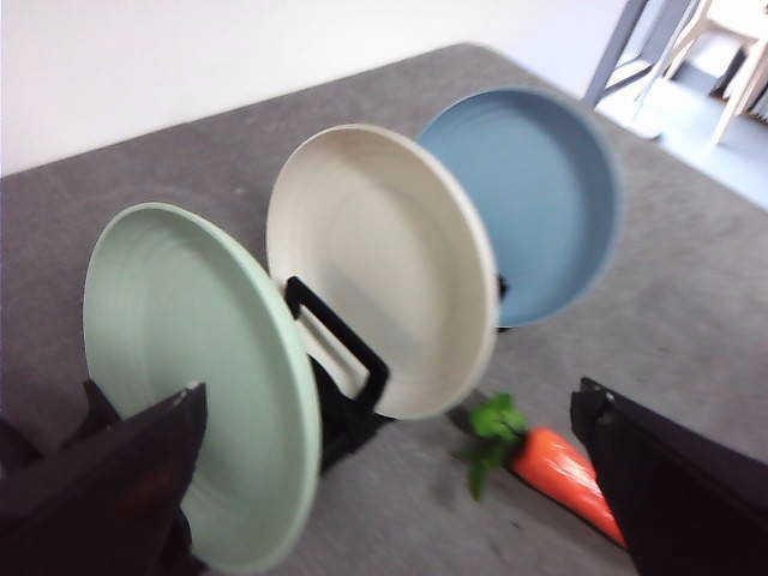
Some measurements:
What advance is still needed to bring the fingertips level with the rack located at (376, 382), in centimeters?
roughly 21.5 centimeters

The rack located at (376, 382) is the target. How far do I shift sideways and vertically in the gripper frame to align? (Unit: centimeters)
left 1.1 centimeters, down 12.0 centimeters

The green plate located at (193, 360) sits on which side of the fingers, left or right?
left

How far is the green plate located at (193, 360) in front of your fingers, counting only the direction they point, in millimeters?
roughly 174 millimeters

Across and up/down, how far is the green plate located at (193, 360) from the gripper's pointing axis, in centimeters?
left 11.8 centimeters, down 8.2 centimeters

